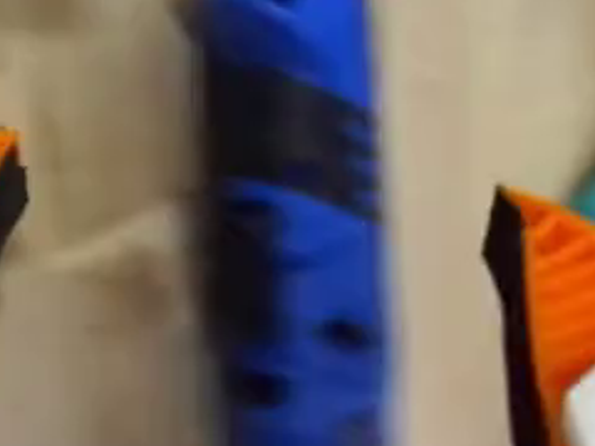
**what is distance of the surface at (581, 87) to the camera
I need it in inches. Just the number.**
12.8

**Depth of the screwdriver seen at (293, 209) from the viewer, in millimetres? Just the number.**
207

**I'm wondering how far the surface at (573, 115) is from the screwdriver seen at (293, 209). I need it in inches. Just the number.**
6.2

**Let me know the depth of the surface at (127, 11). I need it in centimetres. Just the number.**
20.8

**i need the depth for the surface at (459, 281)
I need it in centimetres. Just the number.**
30.8

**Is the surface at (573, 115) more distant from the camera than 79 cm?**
no

